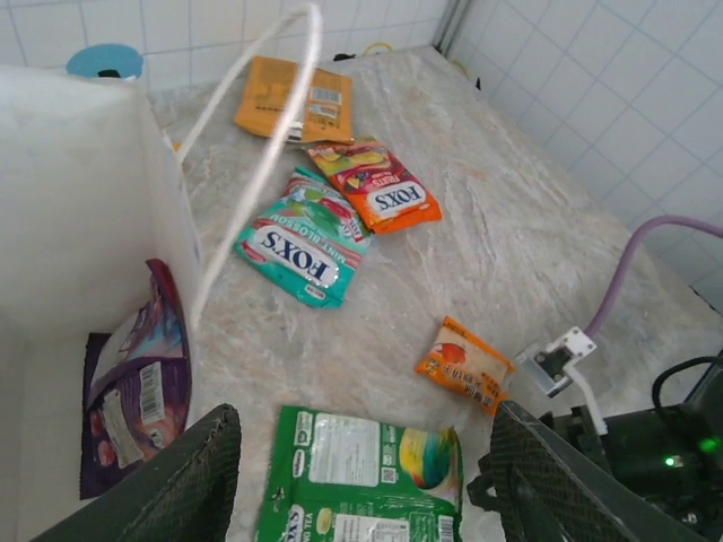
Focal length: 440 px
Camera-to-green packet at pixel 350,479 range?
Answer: 365 millimeters.
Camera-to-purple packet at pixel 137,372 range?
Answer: 285 millimeters.
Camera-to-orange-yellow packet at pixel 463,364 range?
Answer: 468 millimeters.
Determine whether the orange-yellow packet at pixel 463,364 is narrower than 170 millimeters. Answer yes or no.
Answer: Yes.
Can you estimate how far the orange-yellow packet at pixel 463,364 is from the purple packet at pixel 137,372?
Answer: 315 millimeters.
